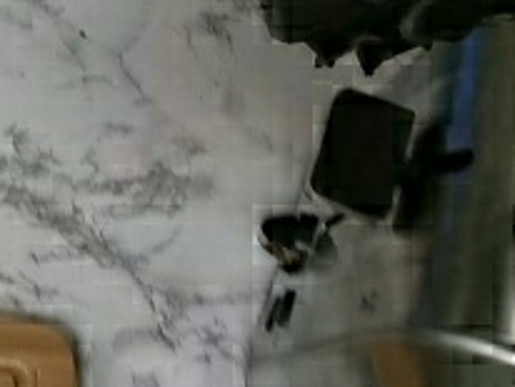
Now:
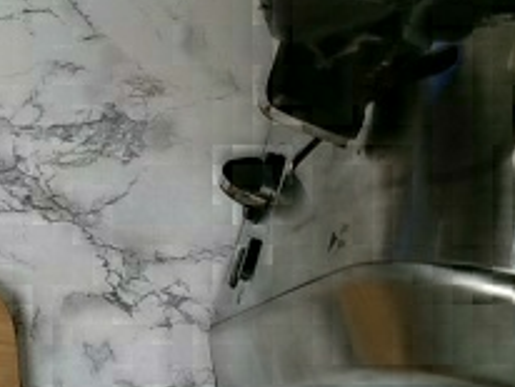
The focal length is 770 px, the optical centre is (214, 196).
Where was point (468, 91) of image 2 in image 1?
[480, 187]
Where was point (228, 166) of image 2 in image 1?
[267, 224]
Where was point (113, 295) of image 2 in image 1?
[158, 333]
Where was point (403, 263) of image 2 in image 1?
[426, 328]
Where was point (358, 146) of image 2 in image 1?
[387, 226]
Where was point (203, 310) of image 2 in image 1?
[240, 349]
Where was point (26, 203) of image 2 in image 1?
[82, 250]
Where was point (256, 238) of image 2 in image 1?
[291, 290]
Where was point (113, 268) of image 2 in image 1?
[159, 308]
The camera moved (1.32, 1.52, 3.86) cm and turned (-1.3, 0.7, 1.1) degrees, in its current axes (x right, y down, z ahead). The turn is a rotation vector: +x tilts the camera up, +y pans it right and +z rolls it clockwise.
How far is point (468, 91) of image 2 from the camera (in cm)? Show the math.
Same point in image 1: (480, 187)
Lens distortion: small
With the camera's turn undone = (480, 187) rotated by (1.3, -0.7, -1.1) degrees = (469, 165)
Shift in y = 165 - 91 = 74 px
Pixels from centre = 165 - 196 = -31 px
Depth = (focal length · move down - pixels from centre · move ahead) / shift = (770 · 1.52 - (-31) · 3.86) / 74 = (1170.4 - (-119.66)) / 74 = 1290.06 / 74 = 17.4 cm
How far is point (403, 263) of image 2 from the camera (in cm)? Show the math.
Same point in image 1: (426, 328)
Lens distortion: small
With the camera's turn undone = (426, 328) rotated by (1.3, -0.7, -1.1) degrees = (417, 306)
Shift in y = 306 - 263 = 43 px
Pixels from centre = 306 - 196 = 110 px
Depth = (focal length · move down - pixels from centre · move ahead) / shift = (770 · 1.52 - 110 · 3.86) / 43 = (1170.4 - 424.6) / 43 = 745.8 / 43 = 17.3 cm
